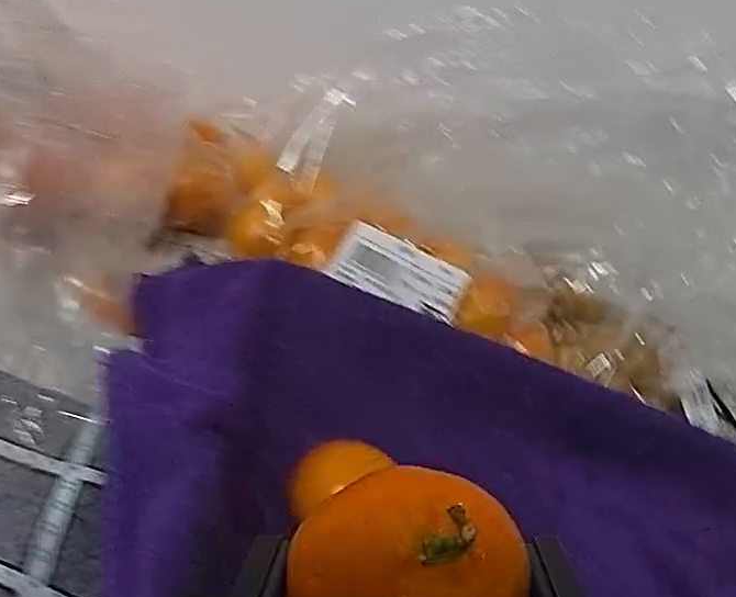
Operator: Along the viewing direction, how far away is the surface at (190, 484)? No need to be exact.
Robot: 6 inches
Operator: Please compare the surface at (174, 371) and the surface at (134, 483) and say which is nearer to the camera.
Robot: the surface at (134, 483)
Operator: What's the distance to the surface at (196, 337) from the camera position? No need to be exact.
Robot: 8 inches
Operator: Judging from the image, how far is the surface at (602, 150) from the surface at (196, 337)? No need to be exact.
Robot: 10 inches
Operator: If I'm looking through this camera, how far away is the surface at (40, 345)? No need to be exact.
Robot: 8 inches
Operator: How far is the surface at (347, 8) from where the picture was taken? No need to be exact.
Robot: 13 inches
